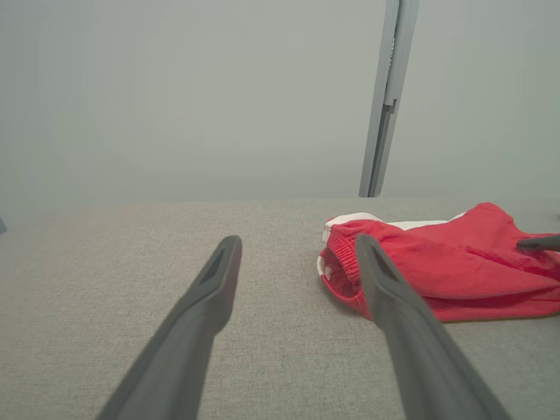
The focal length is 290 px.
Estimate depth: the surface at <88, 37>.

Measured from the camera, the surface at <88, 37> is 58.3 cm away.

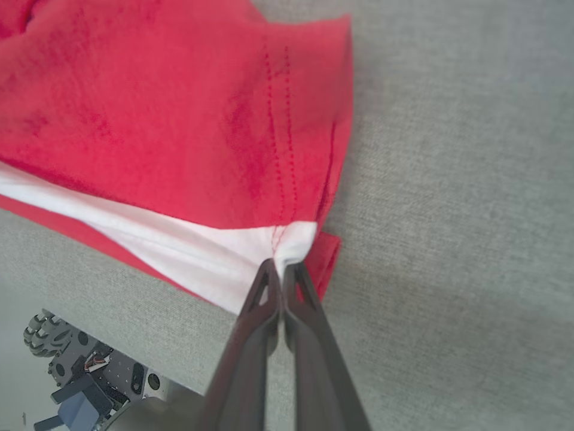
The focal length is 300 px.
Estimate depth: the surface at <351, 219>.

Measured from the camera, the surface at <351, 219> is 10.2 cm away.

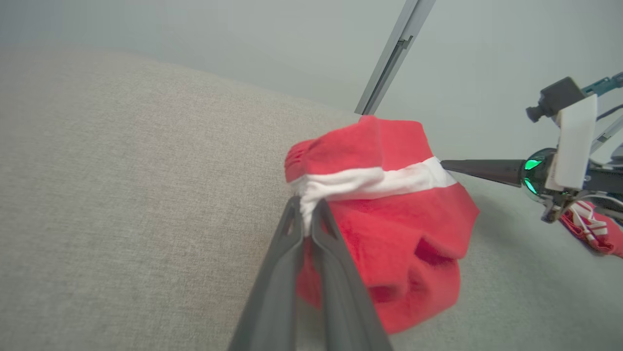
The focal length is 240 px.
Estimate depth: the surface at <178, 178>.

Measured from the camera, the surface at <178, 178> is 18.1 cm away.

